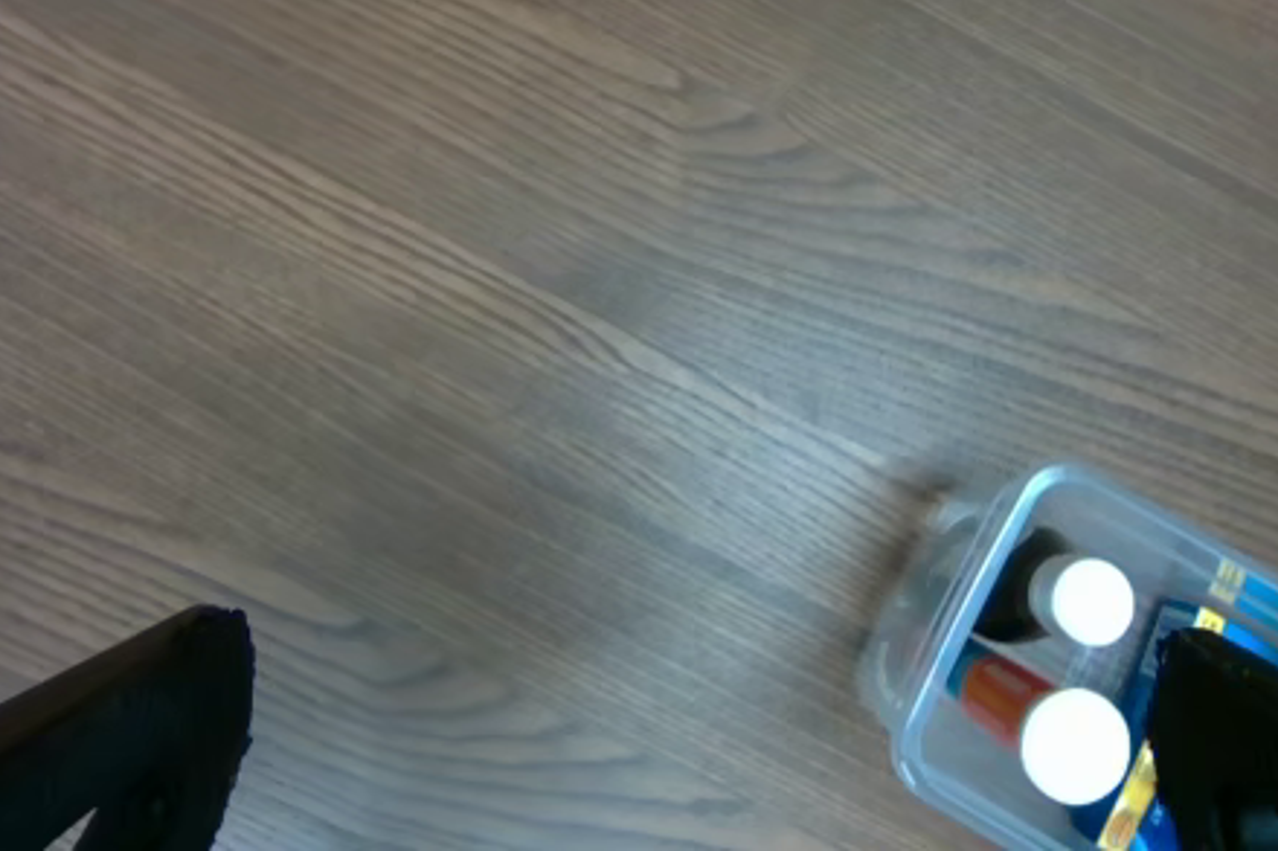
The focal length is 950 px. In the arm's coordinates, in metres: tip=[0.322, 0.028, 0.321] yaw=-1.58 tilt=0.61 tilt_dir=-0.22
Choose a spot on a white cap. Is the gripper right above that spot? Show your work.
White cap: at (1079, 739)
Going straight down, the gripper lands at: (589, 506)
Offset right in the picture ≈ 0.149 m
Offset up in the picture ≈ -0.066 m
Picture right, in the arm's axes = (cos(yaw), sin(yaw)) = (cos(-1.58), sin(-1.58)) = (-0.009, -1.000)
Picture up, in the arm's axes = (-sin(yaw), cos(yaw)) = (1.000, -0.009)
Move = offset right · picture right + offset up · picture up = 0.149 · (-0.009, -1.000) + (-0.066) · (1.000, -0.009) = (-0.067, -0.148) m
Target = tip + move = (0.322, 0.028) + (-0.067, -0.148) = (0.255, -0.120) m
Length of the move = √((-0.067)² + (-0.148)²) = 0.162 m
Lined up (within 0.02 m)? 0.162 ≥ 0.02, so no
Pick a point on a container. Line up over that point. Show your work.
Container: at (1163, 544)
Going straight down, the gripper lands at: (589, 506)
Offset right in the picture ≈ 0.219 m
Offset up in the picture ≈ -0.012 m
Picture right, in the arm's axes = (cos(yaw), sin(yaw)) = (cos(-1.58), sin(-1.58)) = (-0.009, -1.000)
Picture up, in the arm's axes = (-sin(yaw), cos(yaw)) = (1.000, -0.009)
Move = offset right · picture right + offset up · picture up = 0.219 · (-0.009, -1.000) + (-0.012) · (1.000, -0.009) = (-0.014, -0.219) m
Target = tip + move = (0.322, 0.028) + (-0.014, -0.219) = (0.308, -0.191) m
Length of the move = √((-0.014)² + (-0.219)²) = 0.219 m
Lined up before the move (within 0.02 m)? 0.219 ≥ 0.02, so no
